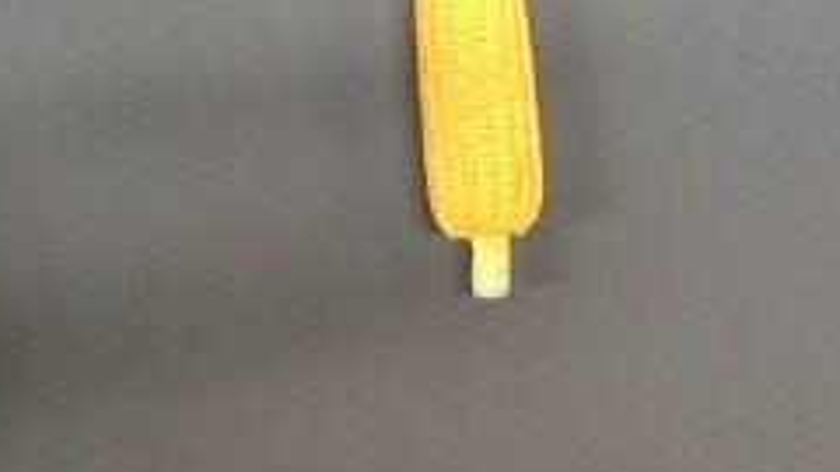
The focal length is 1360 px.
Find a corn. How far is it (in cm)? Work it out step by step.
Pixel: (470, 15)
Opposite edges: (419, 56), (530, 47)
Apparent size = sqrt((530 - 419)**2 + (56 - 47)**2) = 111 px
Actual size ~ 4.6 cm
Depth = focal length * actual size / apparent size = 1360 * 4.6 / 111 = 56.4 cm
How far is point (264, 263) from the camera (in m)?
0.61
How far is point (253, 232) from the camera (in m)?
0.61
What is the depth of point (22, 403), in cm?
63.1
